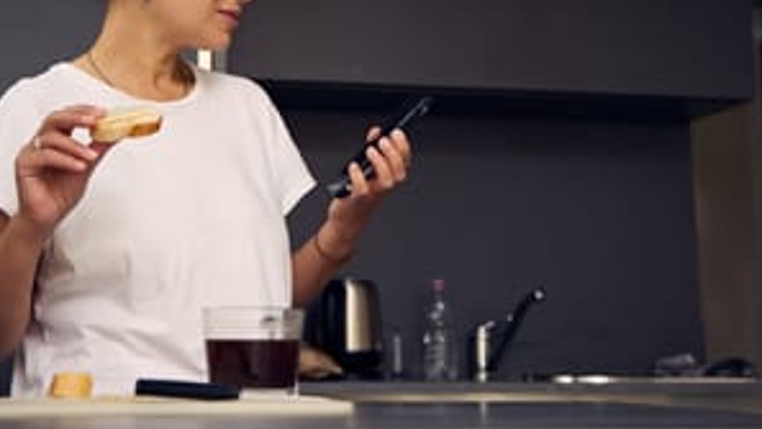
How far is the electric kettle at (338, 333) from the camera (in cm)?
310.4
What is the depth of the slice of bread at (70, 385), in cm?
106.1
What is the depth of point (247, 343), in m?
1.074
